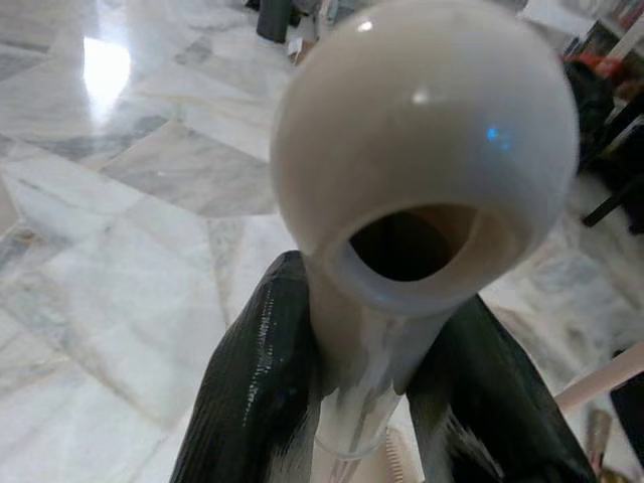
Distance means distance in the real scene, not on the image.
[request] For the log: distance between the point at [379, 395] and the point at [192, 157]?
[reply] About 43.9 in.
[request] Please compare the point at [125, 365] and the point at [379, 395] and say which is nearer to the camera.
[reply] The point at [379, 395].
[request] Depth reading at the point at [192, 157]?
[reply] About 43.1 in.
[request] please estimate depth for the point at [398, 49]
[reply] About 2.2 in.
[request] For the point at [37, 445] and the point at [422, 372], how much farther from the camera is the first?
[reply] About 22.0 in.
